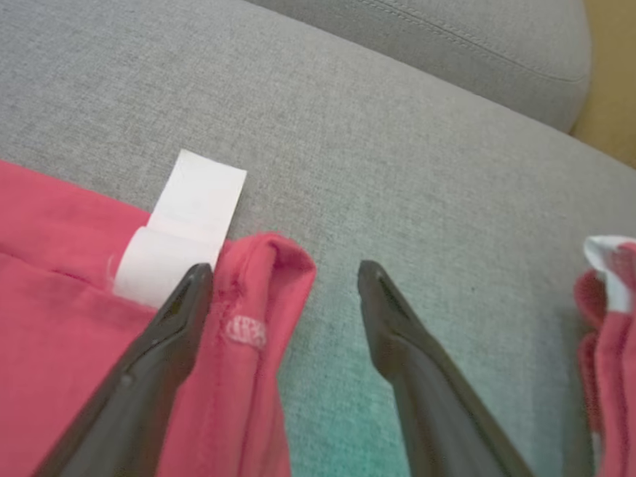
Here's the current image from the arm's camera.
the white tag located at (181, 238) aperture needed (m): 0.025
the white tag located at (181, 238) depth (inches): 4.5
